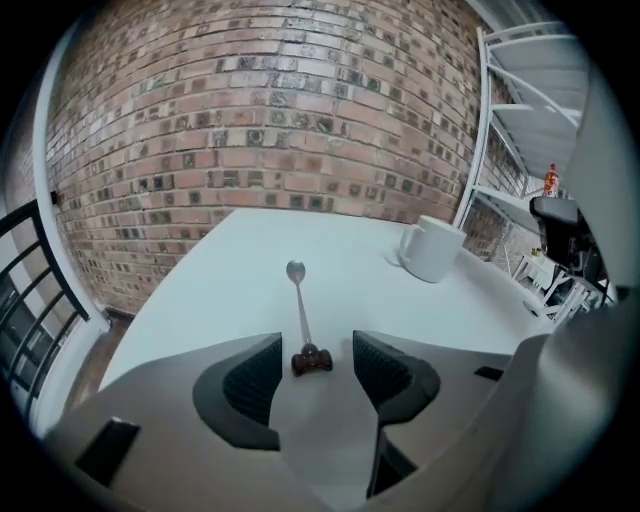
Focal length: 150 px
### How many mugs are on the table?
Just one

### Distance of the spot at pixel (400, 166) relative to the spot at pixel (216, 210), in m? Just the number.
0.646

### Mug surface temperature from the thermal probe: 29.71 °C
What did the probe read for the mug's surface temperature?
The probe read 29.71 °C for the mug's surface.

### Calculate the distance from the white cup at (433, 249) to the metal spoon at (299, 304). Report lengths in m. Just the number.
0.206

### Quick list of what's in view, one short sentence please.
There's a mug, a spoon with a dark brown shaped handle end, a table, a brick wall, white shelves, a black railing and the gripper.

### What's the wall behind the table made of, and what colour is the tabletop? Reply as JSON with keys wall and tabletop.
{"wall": "brick", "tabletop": "white"}

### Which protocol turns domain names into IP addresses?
DNS

